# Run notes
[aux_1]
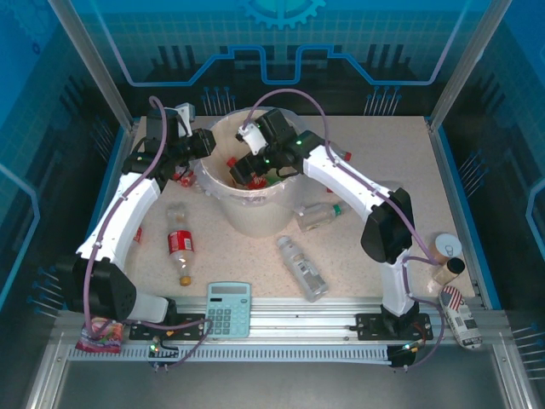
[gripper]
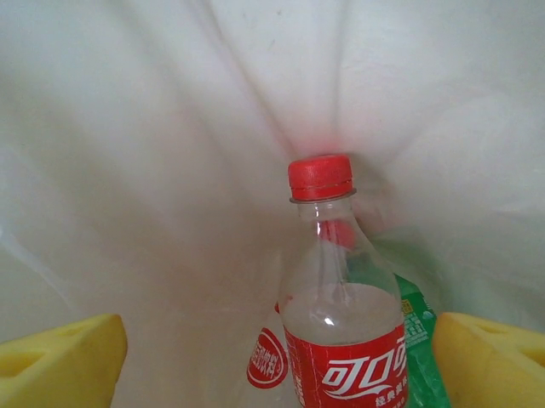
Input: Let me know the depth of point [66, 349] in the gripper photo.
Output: Approx. 6.9 centimeters
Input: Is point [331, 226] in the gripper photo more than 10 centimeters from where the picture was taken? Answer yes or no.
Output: Yes
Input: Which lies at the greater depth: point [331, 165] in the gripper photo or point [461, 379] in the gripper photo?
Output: Point [331, 165] in the gripper photo
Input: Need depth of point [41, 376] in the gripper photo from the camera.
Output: Approx. 6.2 centimeters
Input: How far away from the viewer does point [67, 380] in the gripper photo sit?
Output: Approx. 6.9 centimeters
